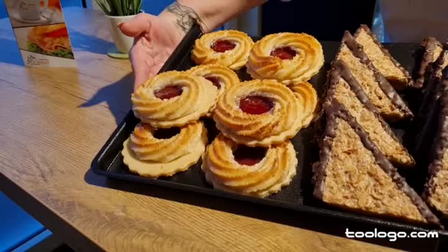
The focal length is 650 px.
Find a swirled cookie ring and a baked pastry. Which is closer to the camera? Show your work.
Swirled cookie ring: pixel (259, 113), depth ~ 61.4 cm
Baked pastry: pixel (365, 177), depth ~ 54.1 cm
Depths: 54.1 < 61.4
Closer to the camera: baked pastry
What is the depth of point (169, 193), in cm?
56.4
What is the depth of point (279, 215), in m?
0.539
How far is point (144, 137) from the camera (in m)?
0.598
